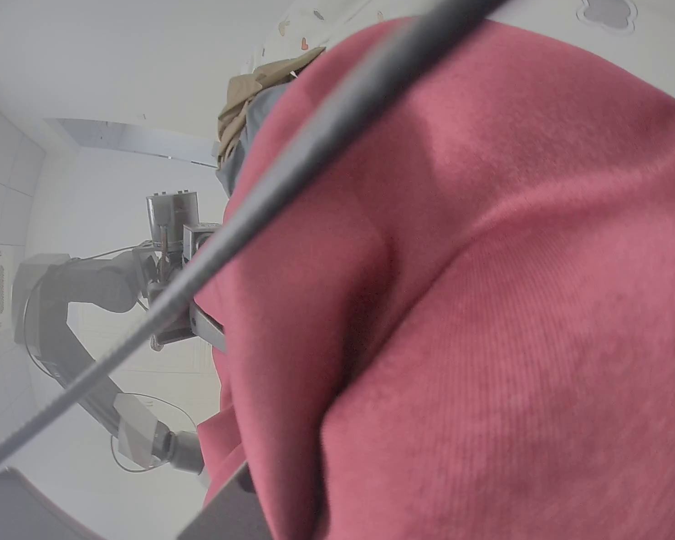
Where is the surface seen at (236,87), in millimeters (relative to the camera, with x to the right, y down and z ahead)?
(-231, -430, 449)

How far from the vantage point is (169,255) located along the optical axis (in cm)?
22.0

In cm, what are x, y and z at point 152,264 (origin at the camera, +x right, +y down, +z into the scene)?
(-21.6, -1.0, 23.2)

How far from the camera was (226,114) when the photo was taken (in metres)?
0.487

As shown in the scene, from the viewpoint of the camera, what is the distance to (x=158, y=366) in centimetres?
205.0

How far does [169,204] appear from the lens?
0.677 ft

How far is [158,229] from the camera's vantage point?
0.681ft

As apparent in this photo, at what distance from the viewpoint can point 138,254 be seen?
22.0cm

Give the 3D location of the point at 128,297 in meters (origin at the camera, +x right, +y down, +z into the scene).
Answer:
(-0.240, 0.027, 0.213)

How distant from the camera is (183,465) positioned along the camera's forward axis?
0.323 m

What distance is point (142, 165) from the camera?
2536 mm

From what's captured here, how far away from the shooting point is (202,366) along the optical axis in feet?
7.627
